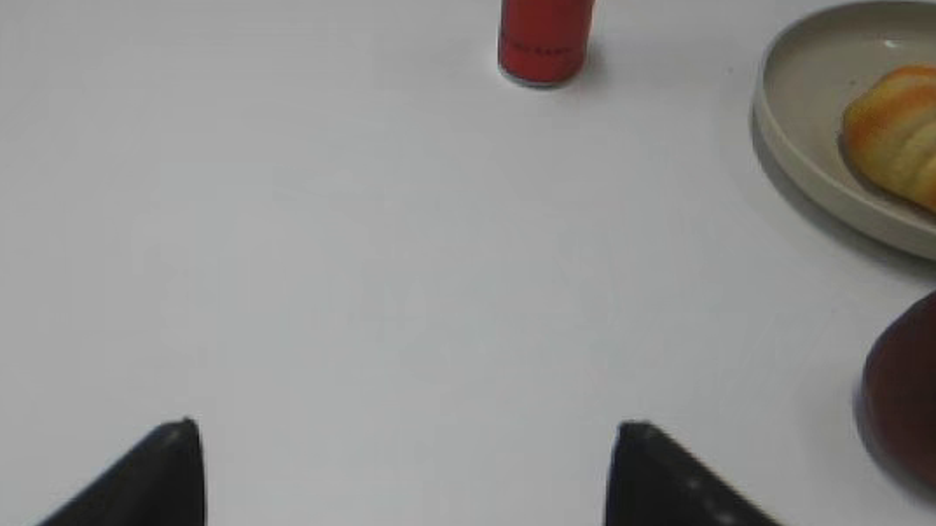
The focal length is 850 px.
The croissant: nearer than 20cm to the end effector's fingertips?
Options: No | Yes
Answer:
No
